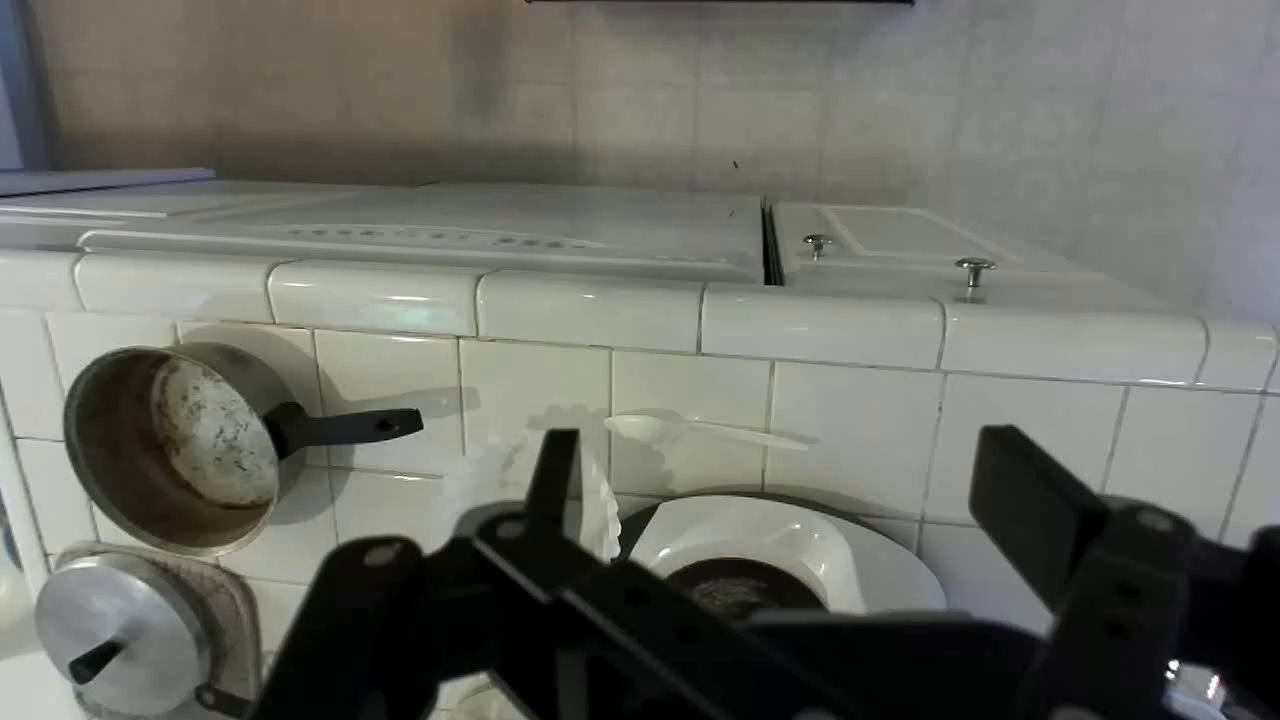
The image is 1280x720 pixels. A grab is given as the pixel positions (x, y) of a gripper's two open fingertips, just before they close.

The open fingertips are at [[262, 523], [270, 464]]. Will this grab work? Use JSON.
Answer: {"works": false, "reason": "too_narrow"}

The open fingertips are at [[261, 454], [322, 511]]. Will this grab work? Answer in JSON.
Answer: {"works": true}

